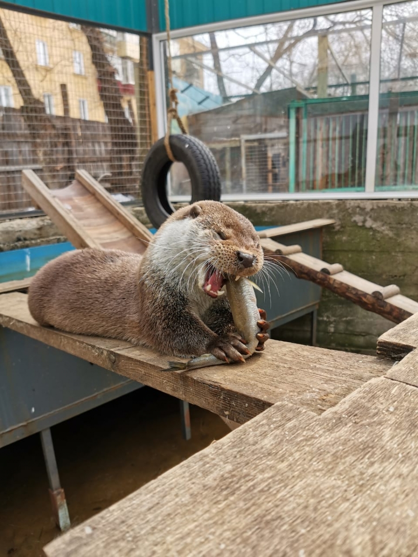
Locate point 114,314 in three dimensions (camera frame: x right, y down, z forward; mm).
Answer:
(-353, 134, 1638)

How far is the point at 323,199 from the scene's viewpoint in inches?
176

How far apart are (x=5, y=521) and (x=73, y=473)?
554mm

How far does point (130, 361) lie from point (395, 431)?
865 mm

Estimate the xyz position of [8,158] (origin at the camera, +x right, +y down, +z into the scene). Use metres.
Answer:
(-2.02, -1.21, 4.43)

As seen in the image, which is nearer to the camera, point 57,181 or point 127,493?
point 127,493

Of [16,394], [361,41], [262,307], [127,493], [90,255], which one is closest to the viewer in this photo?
[90,255]

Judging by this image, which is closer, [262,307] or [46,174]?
[262,307]

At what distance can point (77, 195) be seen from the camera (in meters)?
3.74

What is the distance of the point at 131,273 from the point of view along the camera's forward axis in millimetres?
1755

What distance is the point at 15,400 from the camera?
7.72 feet

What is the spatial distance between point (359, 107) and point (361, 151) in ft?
1.36

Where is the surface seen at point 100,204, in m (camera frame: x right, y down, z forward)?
(-0.90, -0.62, 3.64)

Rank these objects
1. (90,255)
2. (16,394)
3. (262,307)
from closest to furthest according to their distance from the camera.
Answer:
(90,255) < (16,394) < (262,307)

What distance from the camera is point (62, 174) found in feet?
16.0

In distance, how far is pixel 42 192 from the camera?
3.34 metres

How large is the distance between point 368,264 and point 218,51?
295cm

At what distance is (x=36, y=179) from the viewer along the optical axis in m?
3.52

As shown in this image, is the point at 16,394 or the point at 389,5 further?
the point at 389,5

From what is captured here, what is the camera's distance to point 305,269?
2666 mm

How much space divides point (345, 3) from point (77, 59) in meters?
2.80

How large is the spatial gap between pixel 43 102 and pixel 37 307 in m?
3.61

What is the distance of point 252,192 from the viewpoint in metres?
5.04
